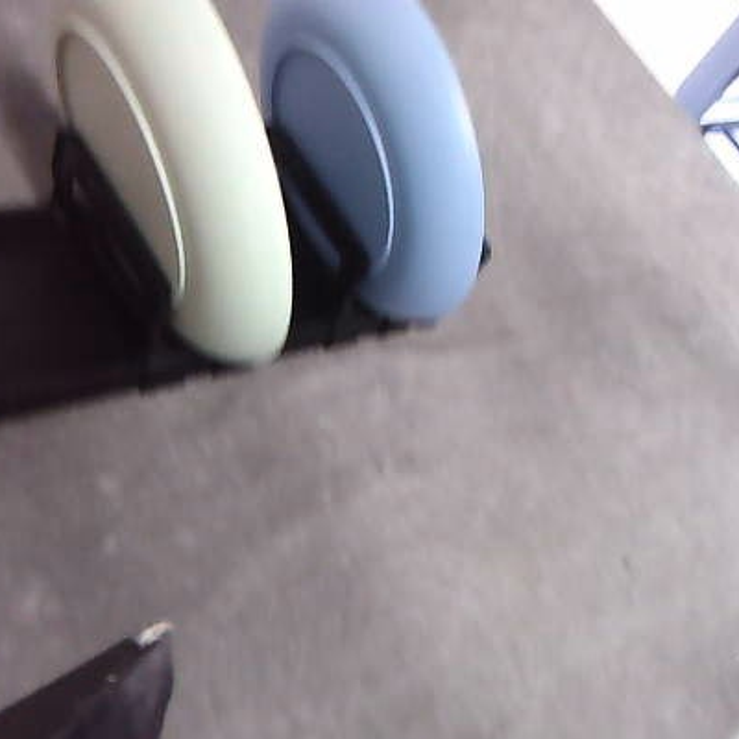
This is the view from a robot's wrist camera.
[request] Estimate how far the blue plate at [377, 148] sits to the left or right of the gripper tips.
[reply] Should be 4 centimeters to the left.
[request] State the distance between the gripper fingertips and the green plate at [181, 174].
[reply] 26 centimeters from the fingertips.
[request] depth from camera for the blue plate at [377, 148]
[reply] About 39 centimeters from the camera.
[request] Tell me whether the blue plate at [377, 148] is above or below the gripper axis in the wrist view, and how far.
[reply] 6 centimeters up in the tool frame.
